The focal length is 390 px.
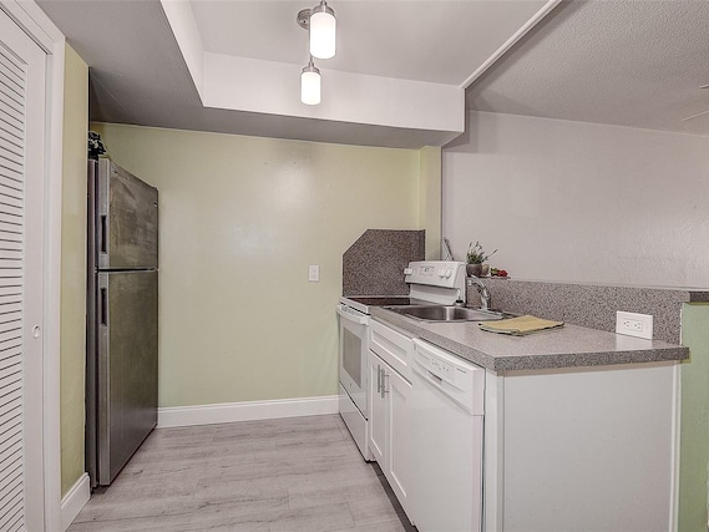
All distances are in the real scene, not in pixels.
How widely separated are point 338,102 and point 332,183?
0.65 metres

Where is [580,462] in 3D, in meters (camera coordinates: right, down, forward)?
(0.67, 0.59, 1.17)

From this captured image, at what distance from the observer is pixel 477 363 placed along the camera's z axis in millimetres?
1162

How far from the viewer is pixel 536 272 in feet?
10.6

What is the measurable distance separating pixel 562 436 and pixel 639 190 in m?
3.22

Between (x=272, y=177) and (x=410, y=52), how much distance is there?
1.24 m

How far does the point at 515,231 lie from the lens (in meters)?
3.20

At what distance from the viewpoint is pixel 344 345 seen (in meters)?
2.78

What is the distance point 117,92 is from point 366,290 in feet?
6.51

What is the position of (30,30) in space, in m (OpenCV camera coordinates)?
(-1.17, -0.85, 1.41)

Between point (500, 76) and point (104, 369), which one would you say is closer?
point (104, 369)

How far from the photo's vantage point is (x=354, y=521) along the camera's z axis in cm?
172

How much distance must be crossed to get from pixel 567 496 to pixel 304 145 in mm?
2537

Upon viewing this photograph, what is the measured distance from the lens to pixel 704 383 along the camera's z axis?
4.21 ft

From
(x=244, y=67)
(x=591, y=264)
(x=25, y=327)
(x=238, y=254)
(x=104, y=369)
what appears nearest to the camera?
(x=25, y=327)

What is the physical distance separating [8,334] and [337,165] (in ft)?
7.09

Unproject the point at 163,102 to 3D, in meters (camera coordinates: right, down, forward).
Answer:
(-1.10, -0.94, 2.26)

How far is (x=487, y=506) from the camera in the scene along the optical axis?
111 cm

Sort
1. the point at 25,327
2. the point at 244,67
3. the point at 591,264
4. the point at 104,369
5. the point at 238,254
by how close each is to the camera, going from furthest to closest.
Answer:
the point at 591,264
the point at 238,254
the point at 244,67
the point at 104,369
the point at 25,327

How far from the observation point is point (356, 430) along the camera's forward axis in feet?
7.77

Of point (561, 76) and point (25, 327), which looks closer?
point (25, 327)

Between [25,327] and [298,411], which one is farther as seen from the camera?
[298,411]

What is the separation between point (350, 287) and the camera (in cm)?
297
